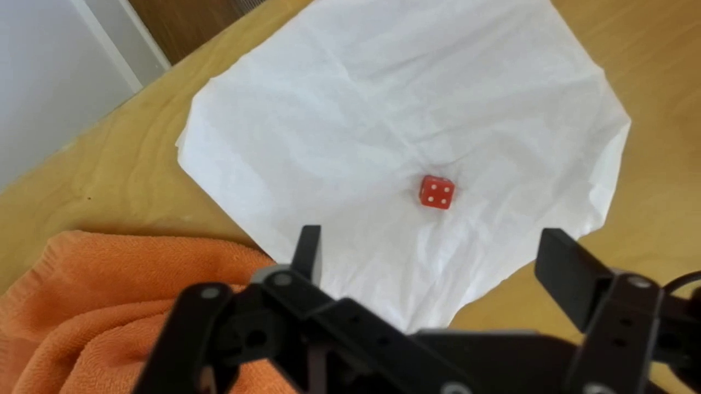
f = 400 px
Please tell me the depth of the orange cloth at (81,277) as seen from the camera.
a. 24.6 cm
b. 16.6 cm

a

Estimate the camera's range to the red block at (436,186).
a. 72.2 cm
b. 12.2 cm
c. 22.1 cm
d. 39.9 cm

c

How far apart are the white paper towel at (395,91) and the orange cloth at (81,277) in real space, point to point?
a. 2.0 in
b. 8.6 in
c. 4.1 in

b

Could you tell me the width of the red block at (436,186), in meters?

0.018 m

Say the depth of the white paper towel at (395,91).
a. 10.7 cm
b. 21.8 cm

b

